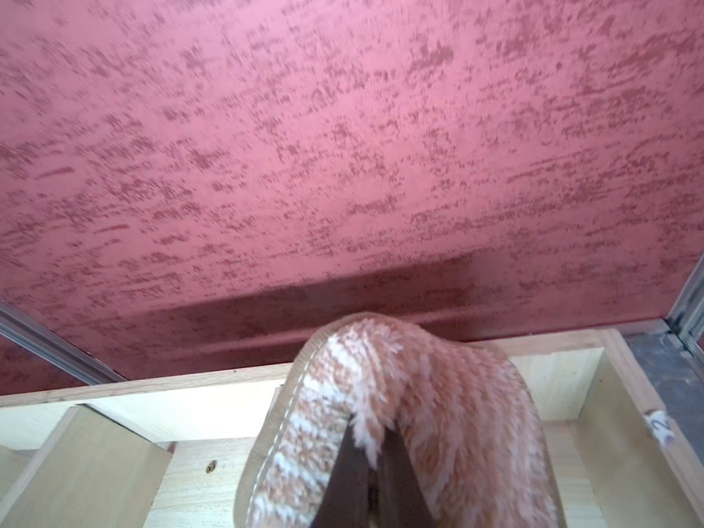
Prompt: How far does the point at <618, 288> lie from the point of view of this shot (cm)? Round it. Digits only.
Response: 47

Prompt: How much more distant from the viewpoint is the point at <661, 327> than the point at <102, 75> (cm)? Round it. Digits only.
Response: 17

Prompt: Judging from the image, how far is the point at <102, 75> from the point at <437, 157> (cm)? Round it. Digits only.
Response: 37

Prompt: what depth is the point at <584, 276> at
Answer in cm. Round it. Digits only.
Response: 46

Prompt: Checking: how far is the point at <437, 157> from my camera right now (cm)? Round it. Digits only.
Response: 35

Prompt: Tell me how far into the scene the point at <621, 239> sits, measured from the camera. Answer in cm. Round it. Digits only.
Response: 41

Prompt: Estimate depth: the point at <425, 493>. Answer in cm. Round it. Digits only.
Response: 8

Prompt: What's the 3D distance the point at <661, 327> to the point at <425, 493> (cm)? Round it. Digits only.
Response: 66

